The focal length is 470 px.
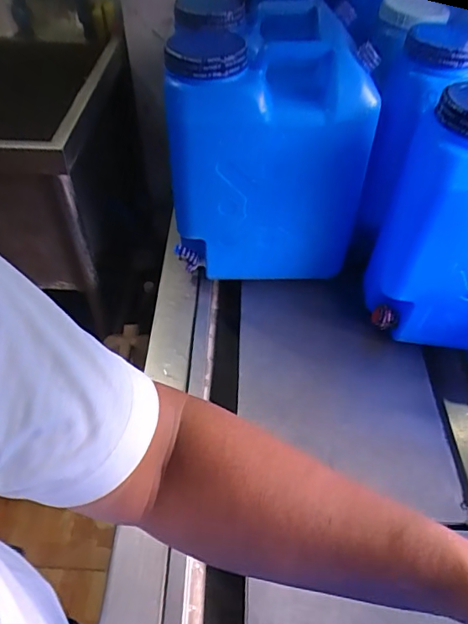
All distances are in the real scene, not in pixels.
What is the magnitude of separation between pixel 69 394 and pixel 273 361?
25.38 inches

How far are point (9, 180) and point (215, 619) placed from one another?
0.89 metres

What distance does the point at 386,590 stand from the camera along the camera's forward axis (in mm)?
275

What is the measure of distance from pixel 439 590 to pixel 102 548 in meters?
1.19

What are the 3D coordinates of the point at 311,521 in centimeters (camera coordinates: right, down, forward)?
(4.6, 12.4, 28.1)

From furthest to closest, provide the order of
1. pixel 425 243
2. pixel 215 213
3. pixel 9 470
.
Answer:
pixel 215 213 → pixel 425 243 → pixel 9 470

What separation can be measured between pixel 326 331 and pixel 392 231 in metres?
0.22

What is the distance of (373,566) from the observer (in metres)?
0.27

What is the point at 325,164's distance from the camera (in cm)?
78.3

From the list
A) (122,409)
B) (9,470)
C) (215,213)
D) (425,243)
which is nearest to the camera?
(9,470)

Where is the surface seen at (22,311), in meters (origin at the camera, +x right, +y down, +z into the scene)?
(-0.106, 0.000, 0.237)

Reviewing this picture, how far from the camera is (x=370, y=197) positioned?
2.686ft

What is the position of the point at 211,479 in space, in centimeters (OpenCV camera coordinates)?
(-1.4, 10.3, 29.3)

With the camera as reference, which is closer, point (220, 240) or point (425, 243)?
point (425, 243)

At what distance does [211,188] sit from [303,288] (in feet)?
0.94

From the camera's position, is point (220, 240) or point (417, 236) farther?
point (220, 240)

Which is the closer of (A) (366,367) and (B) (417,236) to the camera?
(B) (417,236)

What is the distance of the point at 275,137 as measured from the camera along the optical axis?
2.272 ft

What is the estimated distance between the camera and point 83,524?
4.222 ft

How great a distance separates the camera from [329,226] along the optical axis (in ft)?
2.81

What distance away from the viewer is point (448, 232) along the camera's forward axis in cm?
68.1

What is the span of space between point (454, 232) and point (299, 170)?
0.25m

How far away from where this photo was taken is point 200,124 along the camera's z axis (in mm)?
696
